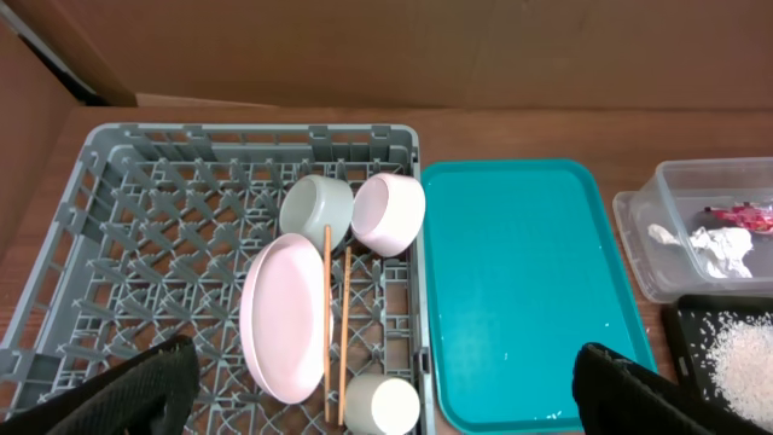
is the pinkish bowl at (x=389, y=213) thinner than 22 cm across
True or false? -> True
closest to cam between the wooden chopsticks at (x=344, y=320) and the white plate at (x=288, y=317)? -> white plate
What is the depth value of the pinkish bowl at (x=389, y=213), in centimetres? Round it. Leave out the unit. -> 50
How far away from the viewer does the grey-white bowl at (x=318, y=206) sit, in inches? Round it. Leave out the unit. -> 20
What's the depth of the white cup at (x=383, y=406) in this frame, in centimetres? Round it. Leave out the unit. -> 41
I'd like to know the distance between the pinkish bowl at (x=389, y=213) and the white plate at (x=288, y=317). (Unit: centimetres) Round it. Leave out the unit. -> 17
